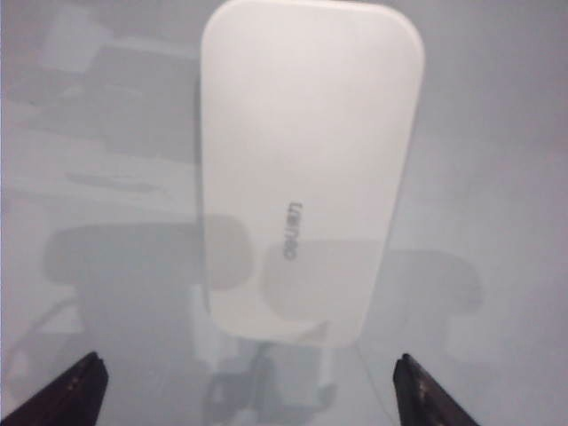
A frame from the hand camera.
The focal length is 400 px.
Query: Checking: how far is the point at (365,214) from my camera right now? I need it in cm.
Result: roughly 13.0 cm
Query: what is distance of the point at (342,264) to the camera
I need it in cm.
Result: roughly 14.2 cm
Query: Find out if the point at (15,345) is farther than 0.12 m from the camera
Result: yes
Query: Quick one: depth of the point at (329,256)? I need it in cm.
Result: roughly 14.1 cm
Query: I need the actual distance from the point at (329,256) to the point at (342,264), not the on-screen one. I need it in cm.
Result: roughly 0.6 cm
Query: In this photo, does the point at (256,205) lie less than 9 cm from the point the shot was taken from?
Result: no
